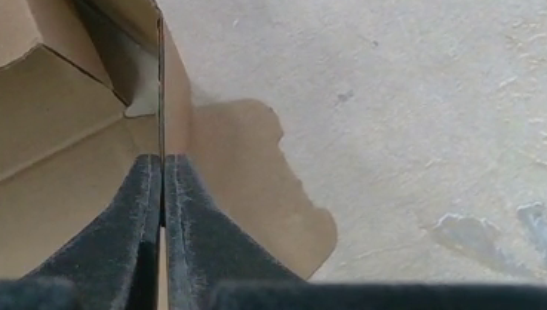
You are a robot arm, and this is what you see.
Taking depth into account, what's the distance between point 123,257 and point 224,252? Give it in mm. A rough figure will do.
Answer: Approx. 14 millimetres
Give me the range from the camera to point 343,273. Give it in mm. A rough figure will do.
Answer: Approx. 227 millimetres
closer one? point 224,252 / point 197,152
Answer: Point 224,252
